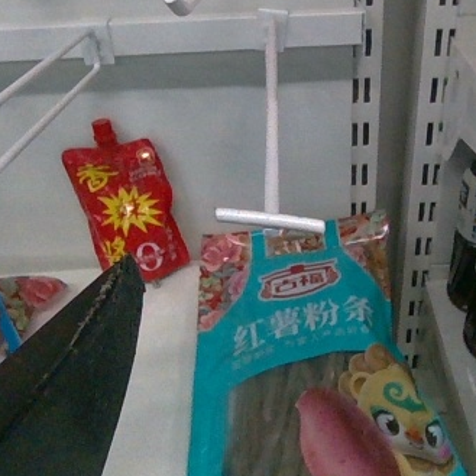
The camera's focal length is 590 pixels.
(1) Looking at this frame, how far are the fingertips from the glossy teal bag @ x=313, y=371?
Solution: 37.2 centimetres
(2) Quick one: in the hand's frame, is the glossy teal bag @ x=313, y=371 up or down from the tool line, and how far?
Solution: 29.9 centimetres down
